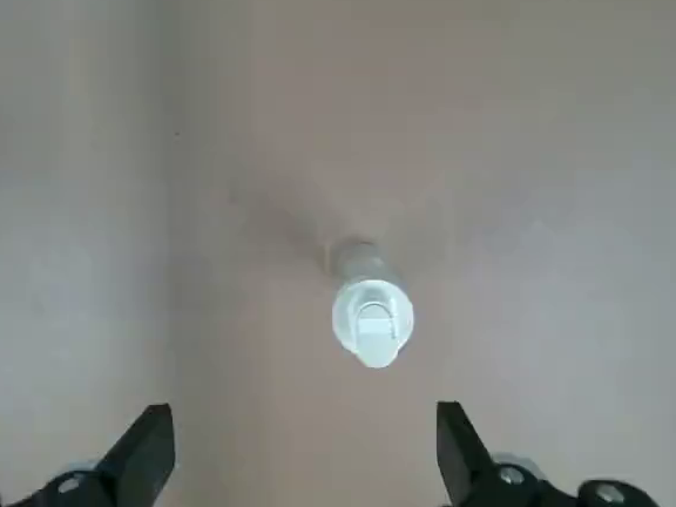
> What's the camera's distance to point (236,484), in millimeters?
597 mm from the camera.
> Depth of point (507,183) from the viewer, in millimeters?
I'd say 532 mm.
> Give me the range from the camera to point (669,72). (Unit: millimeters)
Depth: 510 mm.
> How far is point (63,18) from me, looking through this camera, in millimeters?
The depth is 517 mm.
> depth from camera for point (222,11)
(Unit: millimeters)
512 mm, roughly.
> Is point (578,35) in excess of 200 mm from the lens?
Yes
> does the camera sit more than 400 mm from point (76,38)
Yes
